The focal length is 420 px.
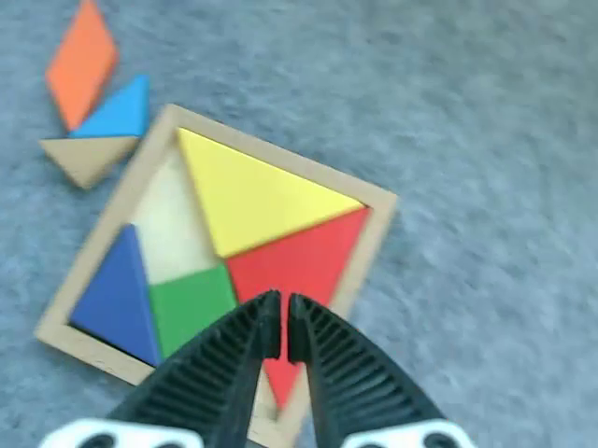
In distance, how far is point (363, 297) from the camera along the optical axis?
190 mm

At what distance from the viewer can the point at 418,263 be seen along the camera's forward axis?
7.59 inches

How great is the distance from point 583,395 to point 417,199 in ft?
0.36

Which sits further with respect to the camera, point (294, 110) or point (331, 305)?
point (294, 110)

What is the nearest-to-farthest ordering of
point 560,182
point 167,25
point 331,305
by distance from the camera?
point 331,305 → point 560,182 → point 167,25

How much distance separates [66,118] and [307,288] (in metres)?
0.14

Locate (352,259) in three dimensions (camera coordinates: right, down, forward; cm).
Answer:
(1.9, 1.5, 18.5)

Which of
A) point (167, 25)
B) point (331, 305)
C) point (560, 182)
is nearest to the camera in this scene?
point (331, 305)

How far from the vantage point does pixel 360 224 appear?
7.39 inches

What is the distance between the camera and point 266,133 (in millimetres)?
208

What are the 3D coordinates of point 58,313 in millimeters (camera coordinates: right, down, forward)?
(-108, 38, 181)

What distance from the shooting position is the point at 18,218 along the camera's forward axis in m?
0.20

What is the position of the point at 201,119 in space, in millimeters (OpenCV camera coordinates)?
(-51, -50, 201)

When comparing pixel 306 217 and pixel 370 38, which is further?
pixel 370 38

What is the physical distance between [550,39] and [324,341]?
0.21 metres

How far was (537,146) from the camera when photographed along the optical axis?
0.675 feet

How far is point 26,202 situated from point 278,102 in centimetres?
13.0

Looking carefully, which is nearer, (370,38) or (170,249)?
(170,249)

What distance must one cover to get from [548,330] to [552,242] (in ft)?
0.13

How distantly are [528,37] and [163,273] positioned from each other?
218 millimetres

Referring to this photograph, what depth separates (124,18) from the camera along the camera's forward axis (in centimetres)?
22.4

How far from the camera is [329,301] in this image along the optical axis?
180 mm

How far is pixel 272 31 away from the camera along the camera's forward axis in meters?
0.22
